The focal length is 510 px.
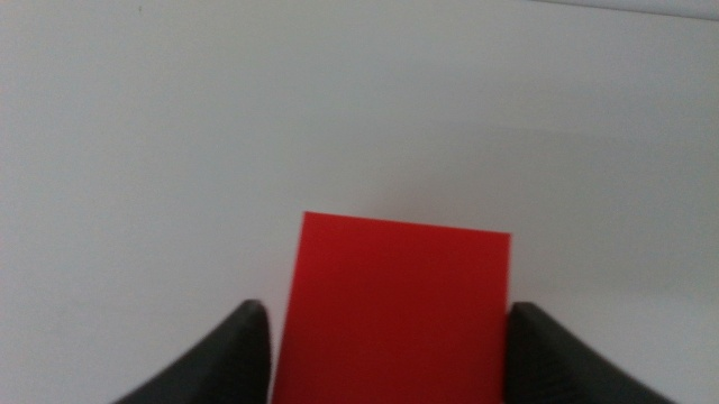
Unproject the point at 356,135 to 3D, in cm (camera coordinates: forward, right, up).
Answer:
(17.6, -0.1, 2.3)

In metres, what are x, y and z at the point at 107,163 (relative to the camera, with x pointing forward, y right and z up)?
(0.179, -0.089, 0.013)

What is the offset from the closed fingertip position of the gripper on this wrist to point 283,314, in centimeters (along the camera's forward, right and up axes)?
(4.6, -3.1, -0.5)

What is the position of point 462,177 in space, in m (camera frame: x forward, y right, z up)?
(0.171, 0.035, 0.008)

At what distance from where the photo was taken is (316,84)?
181mm

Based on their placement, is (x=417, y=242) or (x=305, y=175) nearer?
(x=417, y=242)

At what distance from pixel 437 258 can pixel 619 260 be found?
0.082m

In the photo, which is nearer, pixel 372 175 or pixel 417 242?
pixel 417 242

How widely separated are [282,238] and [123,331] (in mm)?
59

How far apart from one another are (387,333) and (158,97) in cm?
12.5

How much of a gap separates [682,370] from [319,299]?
122 millimetres

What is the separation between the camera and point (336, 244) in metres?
0.117

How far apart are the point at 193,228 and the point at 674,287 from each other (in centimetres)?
15.9

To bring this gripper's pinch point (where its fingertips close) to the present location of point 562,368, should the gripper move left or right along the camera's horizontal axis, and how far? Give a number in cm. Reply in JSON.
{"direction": "right", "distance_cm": 2.9}

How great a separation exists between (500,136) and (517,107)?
0.012 meters

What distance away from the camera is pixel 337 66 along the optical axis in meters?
0.182

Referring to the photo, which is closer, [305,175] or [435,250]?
[435,250]

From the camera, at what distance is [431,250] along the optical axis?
117 mm

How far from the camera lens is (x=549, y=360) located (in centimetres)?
9.4

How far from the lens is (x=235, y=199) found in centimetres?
17.5

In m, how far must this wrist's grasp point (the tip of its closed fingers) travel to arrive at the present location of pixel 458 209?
0.064

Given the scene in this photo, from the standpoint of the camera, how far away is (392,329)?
0.365 ft

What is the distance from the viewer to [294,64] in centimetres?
18.3

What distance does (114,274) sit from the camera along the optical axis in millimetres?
171

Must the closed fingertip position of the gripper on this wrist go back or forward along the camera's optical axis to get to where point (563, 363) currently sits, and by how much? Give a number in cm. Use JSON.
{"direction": "back", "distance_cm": 3.0}
